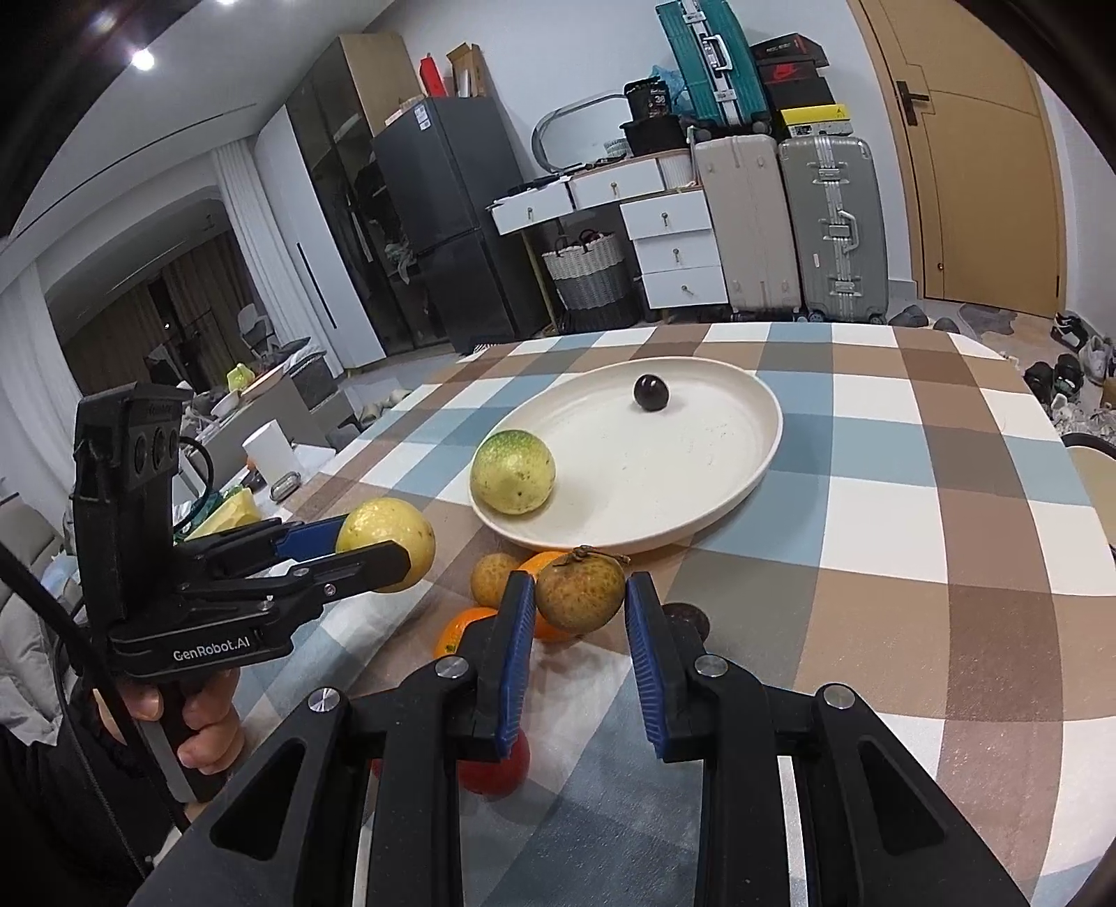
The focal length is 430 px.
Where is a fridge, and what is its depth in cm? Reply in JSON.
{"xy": [447, 158], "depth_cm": 155.7}
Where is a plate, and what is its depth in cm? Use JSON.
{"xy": [641, 480], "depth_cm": 26.7}
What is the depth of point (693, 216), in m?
1.445
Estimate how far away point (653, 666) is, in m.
0.081
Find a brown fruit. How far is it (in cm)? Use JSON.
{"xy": [579, 593], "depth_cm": 12.4}
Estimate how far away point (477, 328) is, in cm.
222.3
